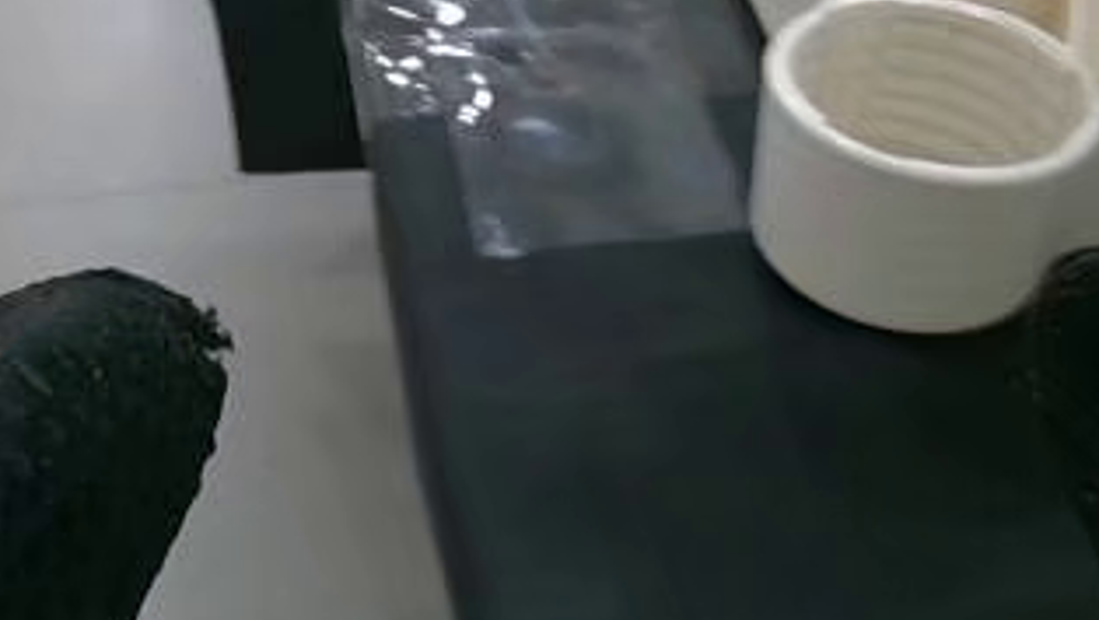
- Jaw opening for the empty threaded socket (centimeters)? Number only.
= 5.1
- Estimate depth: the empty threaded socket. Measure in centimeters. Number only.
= 25.9
